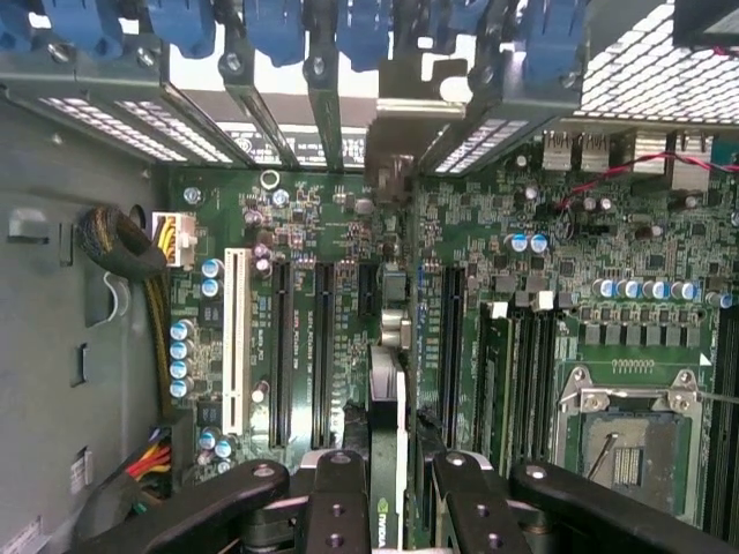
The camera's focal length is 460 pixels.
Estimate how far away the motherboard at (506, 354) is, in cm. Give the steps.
Physical size ≈ 27.1 cm
Edge pixels: (172, 357), (716, 353)
Size in pixels = √((716 − 172)² + (357 − 353)²) = 544 px
Distance from the camera = focal length × physical size ÷ size in pixels = 460 × 27.1 ÷ 544 = 22.9 cm
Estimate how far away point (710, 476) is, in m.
0.233
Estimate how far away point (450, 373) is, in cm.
22.3
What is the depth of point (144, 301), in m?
0.207
